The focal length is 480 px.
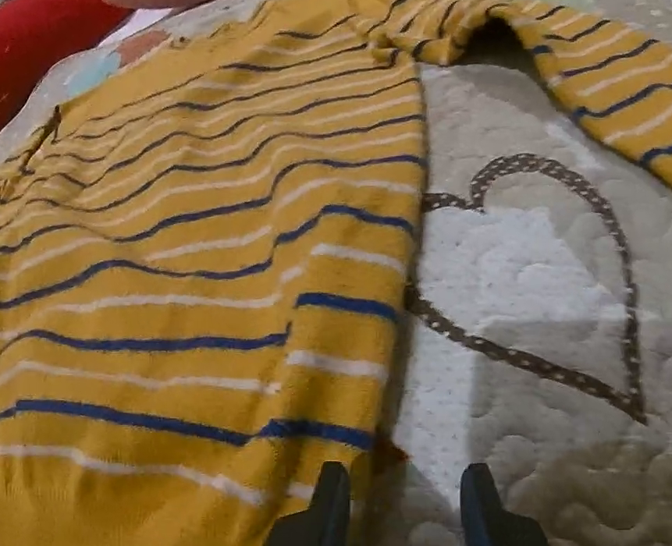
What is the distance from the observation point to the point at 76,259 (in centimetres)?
23.6

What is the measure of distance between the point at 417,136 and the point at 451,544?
183mm

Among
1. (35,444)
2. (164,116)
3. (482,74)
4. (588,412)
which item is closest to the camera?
(588,412)

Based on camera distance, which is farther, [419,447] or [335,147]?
[335,147]

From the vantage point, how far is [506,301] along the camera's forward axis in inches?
6.64

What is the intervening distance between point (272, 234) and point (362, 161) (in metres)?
0.05

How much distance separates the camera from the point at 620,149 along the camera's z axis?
196 mm

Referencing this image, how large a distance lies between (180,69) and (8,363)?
0.33 meters

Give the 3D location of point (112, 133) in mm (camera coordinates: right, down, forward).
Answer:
(-197, -127, 379)

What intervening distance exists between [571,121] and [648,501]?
0.626 ft

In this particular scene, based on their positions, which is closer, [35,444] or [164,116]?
[35,444]

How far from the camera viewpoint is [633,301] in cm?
15.4

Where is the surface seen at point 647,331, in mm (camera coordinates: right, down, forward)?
(111, 18, 146)

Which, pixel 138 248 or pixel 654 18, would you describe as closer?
pixel 138 248

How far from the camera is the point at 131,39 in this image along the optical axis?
0.59m

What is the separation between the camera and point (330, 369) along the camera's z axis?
0.15 m

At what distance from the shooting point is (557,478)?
0.424 feet

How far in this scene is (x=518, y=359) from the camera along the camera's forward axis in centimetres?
15.4

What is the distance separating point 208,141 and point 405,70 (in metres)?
0.13

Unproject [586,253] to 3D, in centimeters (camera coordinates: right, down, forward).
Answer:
(9.8, -1.1, 17.2)

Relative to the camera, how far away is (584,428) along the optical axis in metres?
0.13

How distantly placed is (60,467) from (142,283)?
3.51 inches

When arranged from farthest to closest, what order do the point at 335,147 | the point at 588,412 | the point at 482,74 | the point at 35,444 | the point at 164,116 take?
the point at 164,116
the point at 482,74
the point at 335,147
the point at 35,444
the point at 588,412
